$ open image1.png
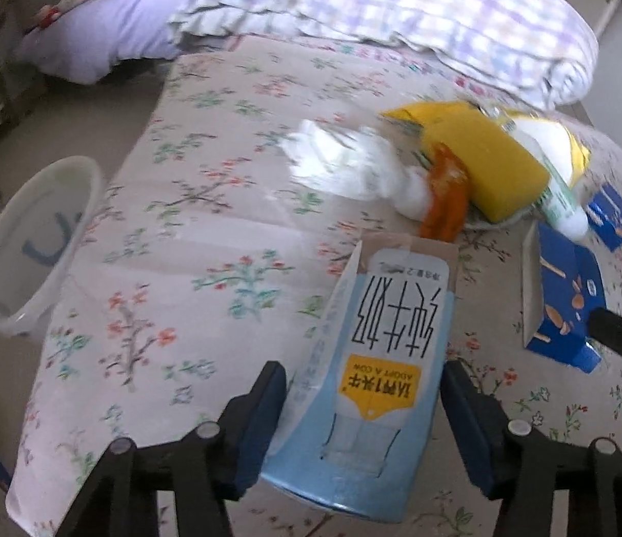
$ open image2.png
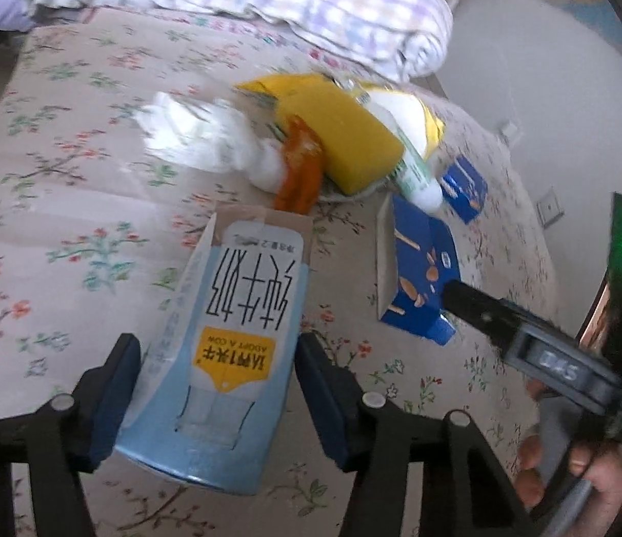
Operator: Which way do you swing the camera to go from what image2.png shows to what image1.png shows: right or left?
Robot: Left
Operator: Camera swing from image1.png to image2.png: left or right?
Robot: Right
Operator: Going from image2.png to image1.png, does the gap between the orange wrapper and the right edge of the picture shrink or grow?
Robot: Shrink
